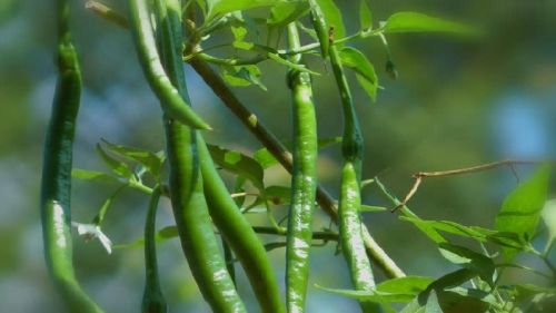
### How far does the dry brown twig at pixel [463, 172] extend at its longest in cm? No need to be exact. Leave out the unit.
8

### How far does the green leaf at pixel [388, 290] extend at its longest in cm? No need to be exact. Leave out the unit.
5

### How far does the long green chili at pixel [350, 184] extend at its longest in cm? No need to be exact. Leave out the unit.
15

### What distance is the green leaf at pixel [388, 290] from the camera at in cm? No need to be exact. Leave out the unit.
71

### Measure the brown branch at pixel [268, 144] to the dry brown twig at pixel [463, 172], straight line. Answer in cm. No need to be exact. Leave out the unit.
10

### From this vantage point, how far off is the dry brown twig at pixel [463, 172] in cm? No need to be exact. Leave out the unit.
82

